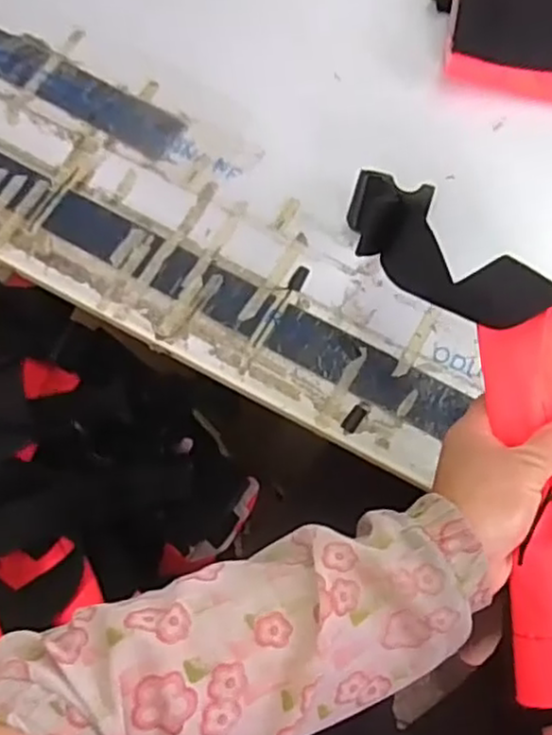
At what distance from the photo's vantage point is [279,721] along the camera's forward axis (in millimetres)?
301

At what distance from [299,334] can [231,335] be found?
49 mm

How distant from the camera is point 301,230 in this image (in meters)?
0.548

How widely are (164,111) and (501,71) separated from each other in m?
0.268

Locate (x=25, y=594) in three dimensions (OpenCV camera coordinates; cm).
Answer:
(-20.1, 18.8, 58.6)

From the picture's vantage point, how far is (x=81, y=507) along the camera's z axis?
1.995 ft

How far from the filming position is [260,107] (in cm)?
59.3

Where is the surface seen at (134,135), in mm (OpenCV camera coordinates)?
(-106, -179, 597)

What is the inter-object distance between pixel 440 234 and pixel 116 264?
24.6 cm

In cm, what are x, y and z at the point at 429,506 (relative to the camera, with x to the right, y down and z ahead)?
(7.9, 7.2, 34.4)

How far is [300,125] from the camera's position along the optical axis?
1.910 feet

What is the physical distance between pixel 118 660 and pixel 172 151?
1.360 feet

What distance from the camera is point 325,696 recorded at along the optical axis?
0.322 metres

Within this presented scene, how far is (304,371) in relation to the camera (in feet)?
1.661

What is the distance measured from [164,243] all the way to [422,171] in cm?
20.6

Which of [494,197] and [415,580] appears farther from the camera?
[494,197]

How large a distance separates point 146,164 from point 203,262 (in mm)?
99

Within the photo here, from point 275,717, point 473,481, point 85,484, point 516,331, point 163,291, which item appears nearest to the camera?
point 275,717

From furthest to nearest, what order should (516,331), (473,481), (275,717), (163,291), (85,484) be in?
(85,484), (163,291), (516,331), (473,481), (275,717)

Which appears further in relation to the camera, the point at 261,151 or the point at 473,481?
the point at 261,151

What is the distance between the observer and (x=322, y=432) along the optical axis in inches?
19.33

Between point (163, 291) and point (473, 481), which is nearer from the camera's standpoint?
point (473, 481)

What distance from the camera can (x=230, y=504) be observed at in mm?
686
